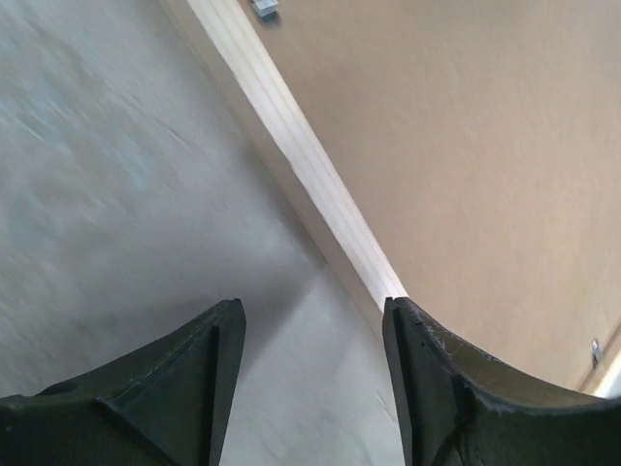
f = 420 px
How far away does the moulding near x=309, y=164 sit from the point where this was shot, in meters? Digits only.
0.153
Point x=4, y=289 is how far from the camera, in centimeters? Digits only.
12.3
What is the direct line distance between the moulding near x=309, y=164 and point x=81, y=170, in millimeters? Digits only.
72
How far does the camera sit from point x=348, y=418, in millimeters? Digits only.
188
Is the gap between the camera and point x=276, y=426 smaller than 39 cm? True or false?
True
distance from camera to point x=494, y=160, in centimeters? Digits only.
21.1
